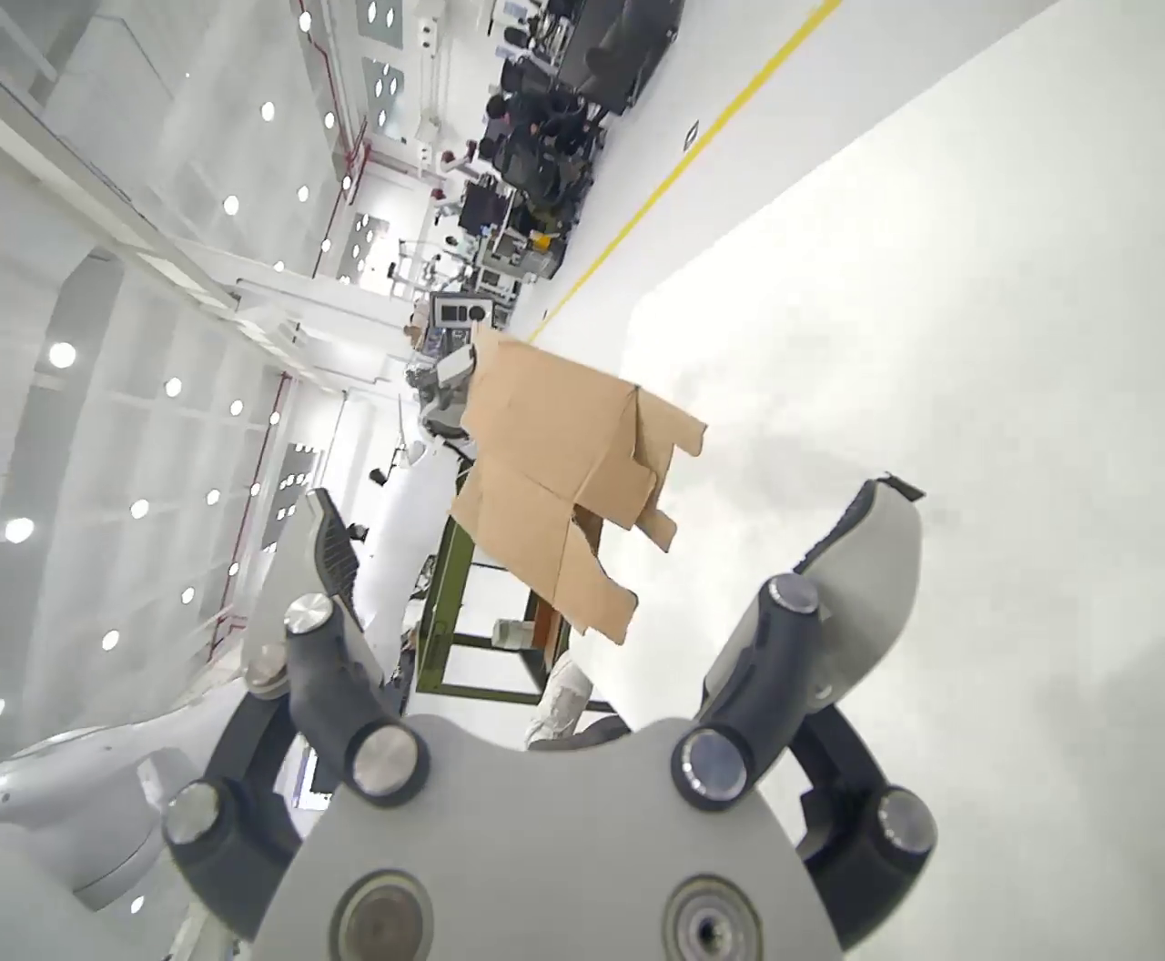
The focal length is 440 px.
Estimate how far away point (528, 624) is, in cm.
117.1
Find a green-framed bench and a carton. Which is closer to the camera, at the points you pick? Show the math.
Green-framed bench: pixel (473, 636), depth ≈ 117.3 cm
Carton: pixel (555, 463), depth ≈ 27.3 cm
Comparison: 27.3 < 117.3
Closer to the camera: carton
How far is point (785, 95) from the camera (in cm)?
147.1
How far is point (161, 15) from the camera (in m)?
3.118
